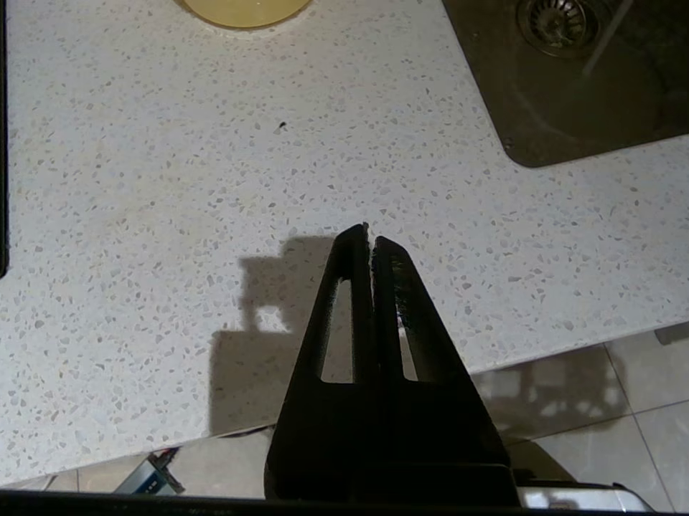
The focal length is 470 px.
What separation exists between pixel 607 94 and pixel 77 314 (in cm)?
34.3

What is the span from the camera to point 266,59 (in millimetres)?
312

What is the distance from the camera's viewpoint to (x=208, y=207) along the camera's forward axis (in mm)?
273

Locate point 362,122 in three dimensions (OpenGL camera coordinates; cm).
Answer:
(1.1, 8.5, -29.3)

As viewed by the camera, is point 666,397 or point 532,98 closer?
point 532,98

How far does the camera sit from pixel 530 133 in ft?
0.95

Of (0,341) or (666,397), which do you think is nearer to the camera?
(0,341)

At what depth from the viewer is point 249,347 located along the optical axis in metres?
0.24

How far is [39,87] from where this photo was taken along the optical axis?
12.08 inches

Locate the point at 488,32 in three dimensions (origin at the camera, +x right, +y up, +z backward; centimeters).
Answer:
(9.6, 15.1, -31.6)

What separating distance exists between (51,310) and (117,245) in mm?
51

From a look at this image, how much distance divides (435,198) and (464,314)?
70mm

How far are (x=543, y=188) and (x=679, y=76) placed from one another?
0.12 meters

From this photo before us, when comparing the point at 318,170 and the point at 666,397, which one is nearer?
the point at 318,170

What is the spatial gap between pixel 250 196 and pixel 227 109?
0.219 feet

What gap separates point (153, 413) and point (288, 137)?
17.7cm

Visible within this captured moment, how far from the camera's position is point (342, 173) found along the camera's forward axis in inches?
11.05

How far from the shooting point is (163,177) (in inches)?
11.07

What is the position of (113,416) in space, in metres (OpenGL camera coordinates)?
(-0.119, -0.081, -0.230)

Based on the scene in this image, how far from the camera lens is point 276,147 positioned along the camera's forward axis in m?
0.29

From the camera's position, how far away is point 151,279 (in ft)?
0.84
